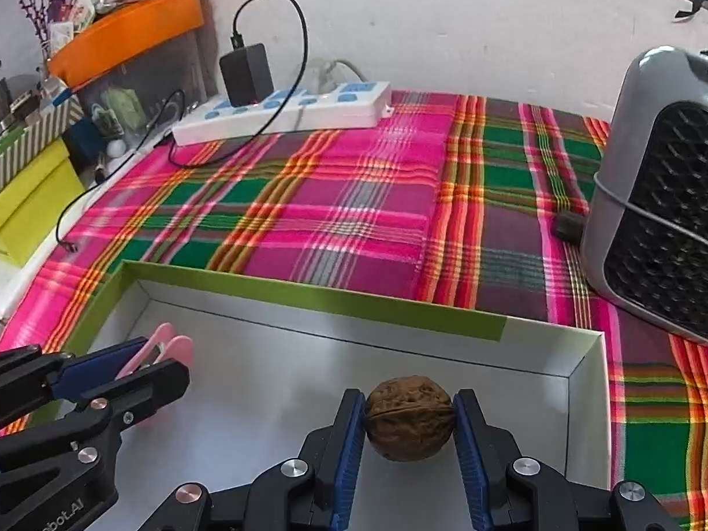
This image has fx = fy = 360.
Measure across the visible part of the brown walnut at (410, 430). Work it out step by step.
True size ≈ 2.9 cm
Opposite edges: (410, 375), (410, 461)
Apparent size = 461 - 375 = 86 px
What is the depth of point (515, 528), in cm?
6.2
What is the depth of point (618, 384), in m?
0.139
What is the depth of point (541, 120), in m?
0.308
